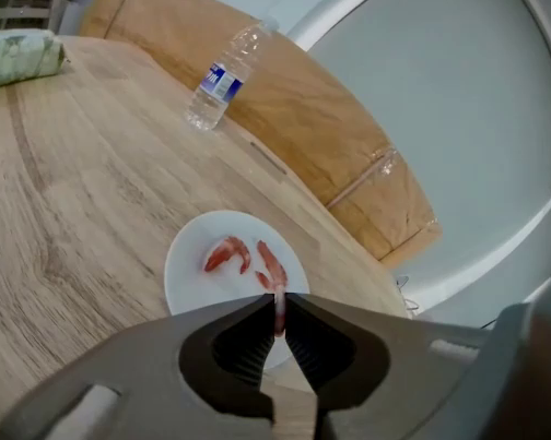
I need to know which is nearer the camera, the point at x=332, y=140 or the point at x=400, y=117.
The point at x=332, y=140.
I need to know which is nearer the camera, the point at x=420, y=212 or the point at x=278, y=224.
The point at x=278, y=224.
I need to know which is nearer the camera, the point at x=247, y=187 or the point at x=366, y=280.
The point at x=247, y=187.
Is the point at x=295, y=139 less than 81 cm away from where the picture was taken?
Yes.
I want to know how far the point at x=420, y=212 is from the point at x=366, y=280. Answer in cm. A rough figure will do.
33 cm.
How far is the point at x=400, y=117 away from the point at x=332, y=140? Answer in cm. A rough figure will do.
39 cm.
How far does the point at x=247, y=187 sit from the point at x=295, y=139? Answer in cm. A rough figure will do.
27 cm.
